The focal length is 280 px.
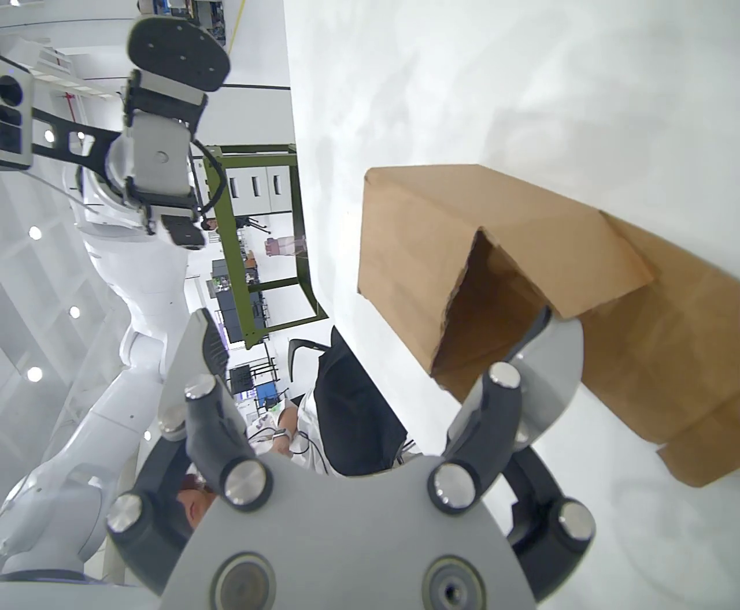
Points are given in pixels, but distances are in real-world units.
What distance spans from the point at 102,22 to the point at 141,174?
537.6 centimetres

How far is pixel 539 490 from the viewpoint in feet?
0.23

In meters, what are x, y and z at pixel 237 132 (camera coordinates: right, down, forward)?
(-0.607, -0.741, 1.283)

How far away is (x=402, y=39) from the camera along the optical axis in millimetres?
207

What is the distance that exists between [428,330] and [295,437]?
86.4 centimetres

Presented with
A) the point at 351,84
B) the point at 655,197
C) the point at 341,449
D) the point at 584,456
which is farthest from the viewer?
the point at 341,449

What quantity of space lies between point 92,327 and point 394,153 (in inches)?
240.89

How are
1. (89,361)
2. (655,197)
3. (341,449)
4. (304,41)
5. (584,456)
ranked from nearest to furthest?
(655,197), (584,456), (304,41), (341,449), (89,361)

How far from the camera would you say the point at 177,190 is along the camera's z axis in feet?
0.67

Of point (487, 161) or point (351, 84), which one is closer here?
point (487, 161)

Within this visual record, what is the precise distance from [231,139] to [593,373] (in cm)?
156.9

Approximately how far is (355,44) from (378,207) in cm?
22.9

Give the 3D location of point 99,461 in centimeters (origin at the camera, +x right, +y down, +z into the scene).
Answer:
(-38.1, 25.4, 35.4)

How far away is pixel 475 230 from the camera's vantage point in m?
0.09

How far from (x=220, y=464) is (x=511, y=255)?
0.316 feet

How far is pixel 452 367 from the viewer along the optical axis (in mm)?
140

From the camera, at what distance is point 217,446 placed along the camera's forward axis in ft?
0.21

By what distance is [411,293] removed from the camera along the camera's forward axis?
0.13 metres

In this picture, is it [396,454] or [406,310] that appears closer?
[406,310]

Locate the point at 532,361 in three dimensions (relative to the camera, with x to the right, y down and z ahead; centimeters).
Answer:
(4.6, 2.1, 7.3)

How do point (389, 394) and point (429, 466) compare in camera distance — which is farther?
point (389, 394)

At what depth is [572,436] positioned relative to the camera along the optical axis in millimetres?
158

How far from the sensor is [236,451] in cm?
6.3
